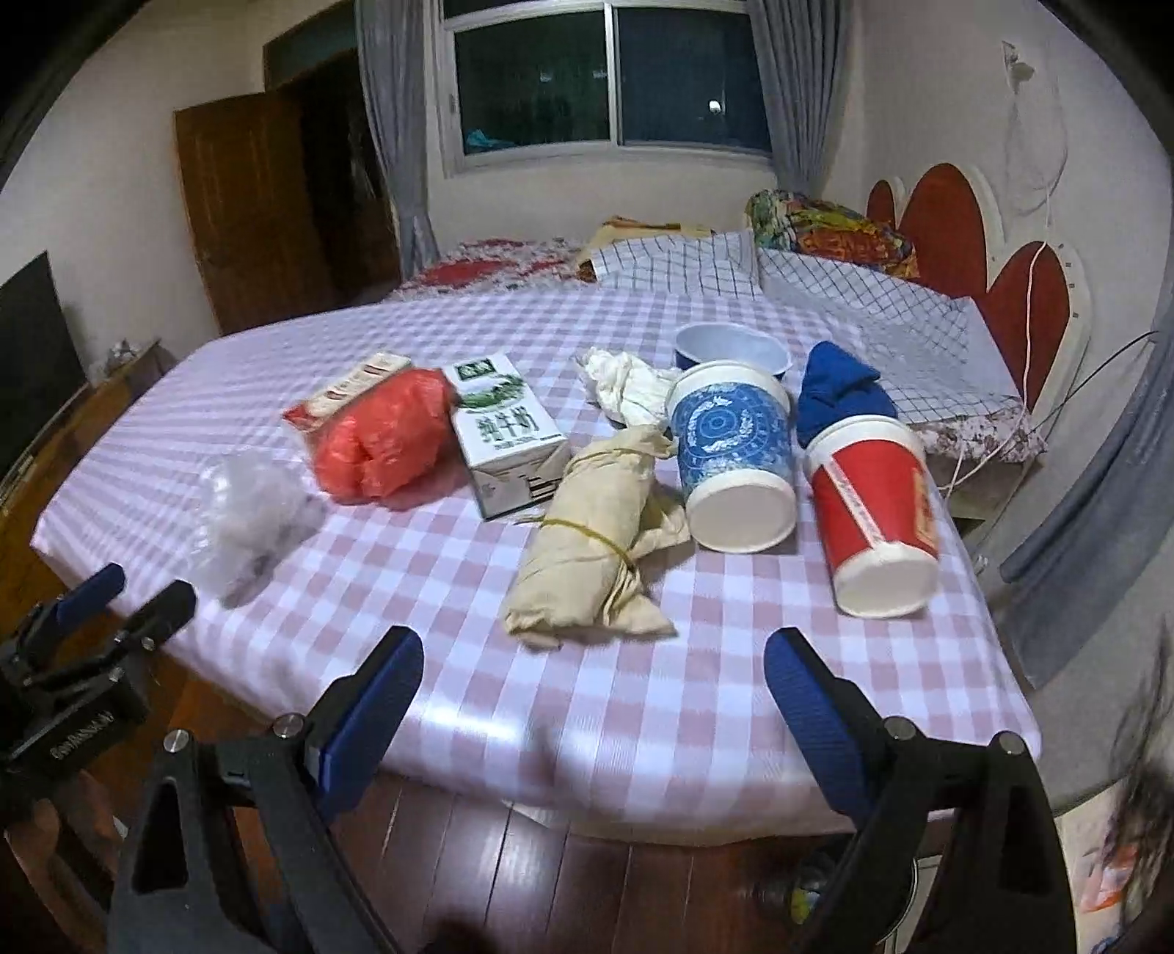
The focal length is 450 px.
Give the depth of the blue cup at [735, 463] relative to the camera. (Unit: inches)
Maybe 7.5 in.
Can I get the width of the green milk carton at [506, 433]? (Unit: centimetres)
I'd say 5.3 cm.
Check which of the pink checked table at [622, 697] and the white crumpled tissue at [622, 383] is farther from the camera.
The white crumpled tissue, by depth.
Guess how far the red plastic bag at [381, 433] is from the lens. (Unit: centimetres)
Approximately 23.3 cm.
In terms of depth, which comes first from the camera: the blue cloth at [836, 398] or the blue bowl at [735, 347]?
Looks like the blue cloth.
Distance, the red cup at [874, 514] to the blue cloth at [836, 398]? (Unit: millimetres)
Approximately 111 mm.
